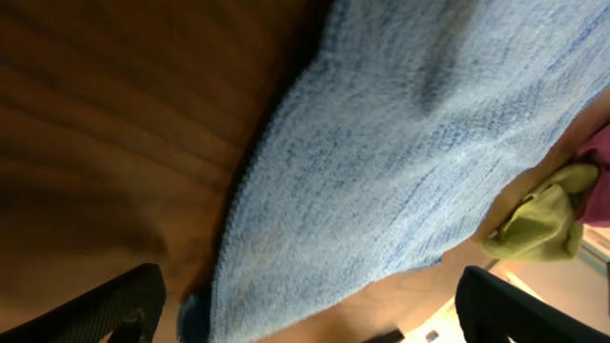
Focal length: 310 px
Operator: Is the gap between the fingertips and the sky-blue cloth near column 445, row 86 smaller than 200 mm? Yes or no?
Robot: Yes
